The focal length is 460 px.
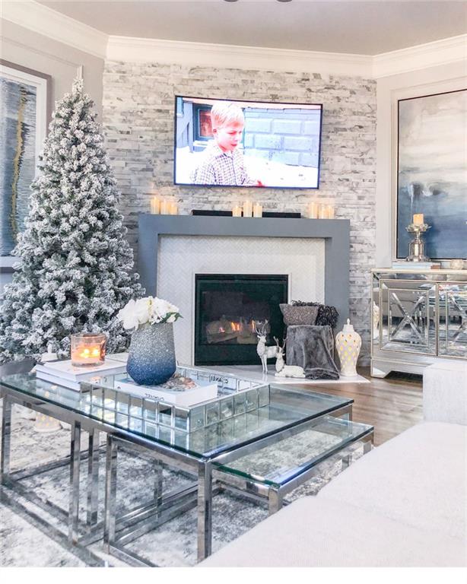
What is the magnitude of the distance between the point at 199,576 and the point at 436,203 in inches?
161

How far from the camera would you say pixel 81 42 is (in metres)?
3.95

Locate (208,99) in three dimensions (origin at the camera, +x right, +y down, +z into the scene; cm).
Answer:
(-22, -170, 410)

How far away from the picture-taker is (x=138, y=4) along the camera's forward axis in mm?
3605

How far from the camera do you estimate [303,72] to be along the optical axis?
436 cm

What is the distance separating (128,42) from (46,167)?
5.39 ft

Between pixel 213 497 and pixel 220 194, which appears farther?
pixel 220 194

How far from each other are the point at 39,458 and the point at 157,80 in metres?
3.39

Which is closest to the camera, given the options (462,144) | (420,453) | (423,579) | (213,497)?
(423,579)

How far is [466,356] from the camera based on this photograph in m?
3.50

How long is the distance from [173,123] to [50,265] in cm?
185

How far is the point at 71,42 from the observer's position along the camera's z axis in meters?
3.90

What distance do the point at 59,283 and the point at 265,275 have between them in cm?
186

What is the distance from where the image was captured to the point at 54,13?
370 cm

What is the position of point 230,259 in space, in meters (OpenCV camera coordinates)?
(-0.03, -0.30, 4.25)

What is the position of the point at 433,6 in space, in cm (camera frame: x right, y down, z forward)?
(154, -219, 357)

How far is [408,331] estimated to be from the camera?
379cm

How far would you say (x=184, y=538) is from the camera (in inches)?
58.6

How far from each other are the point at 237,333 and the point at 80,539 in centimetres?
290

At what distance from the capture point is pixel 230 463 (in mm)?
1203

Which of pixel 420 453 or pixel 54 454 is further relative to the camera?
pixel 54 454

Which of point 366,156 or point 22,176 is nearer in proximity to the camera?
point 22,176

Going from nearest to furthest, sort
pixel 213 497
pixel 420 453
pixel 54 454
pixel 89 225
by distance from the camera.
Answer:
pixel 420 453 → pixel 213 497 → pixel 54 454 → pixel 89 225
